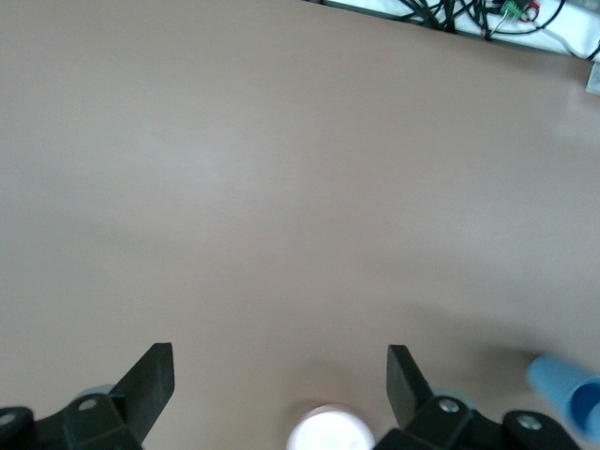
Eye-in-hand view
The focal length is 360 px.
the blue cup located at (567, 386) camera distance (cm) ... 46.7
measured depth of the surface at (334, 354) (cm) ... 57.1
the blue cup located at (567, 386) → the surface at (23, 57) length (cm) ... 93.0
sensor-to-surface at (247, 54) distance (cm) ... 55.7
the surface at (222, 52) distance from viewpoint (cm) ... 55.9
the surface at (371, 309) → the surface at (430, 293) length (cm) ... 9.4
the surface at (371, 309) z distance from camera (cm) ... 56.4
